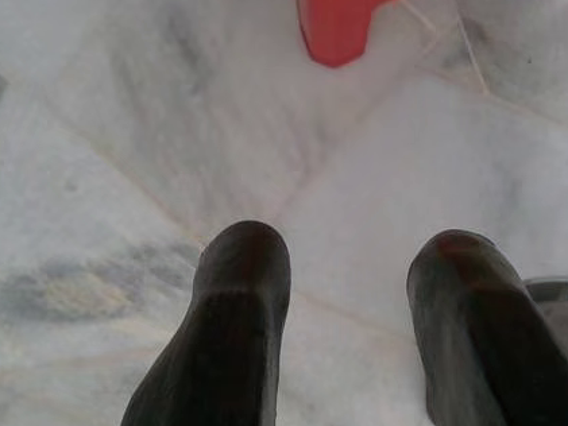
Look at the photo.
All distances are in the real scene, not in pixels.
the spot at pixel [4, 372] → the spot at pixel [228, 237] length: 698 mm
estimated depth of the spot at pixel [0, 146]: 692 mm
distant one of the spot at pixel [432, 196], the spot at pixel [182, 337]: The spot at pixel [432, 196]
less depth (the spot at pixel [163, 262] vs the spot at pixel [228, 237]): The spot at pixel [228, 237]
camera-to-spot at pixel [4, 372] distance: 681 mm
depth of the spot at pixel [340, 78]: 627 mm
